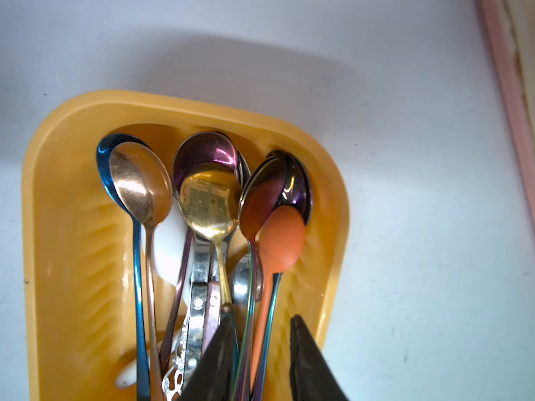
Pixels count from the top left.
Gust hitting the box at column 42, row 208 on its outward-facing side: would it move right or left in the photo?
Right
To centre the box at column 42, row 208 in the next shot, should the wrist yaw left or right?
Left
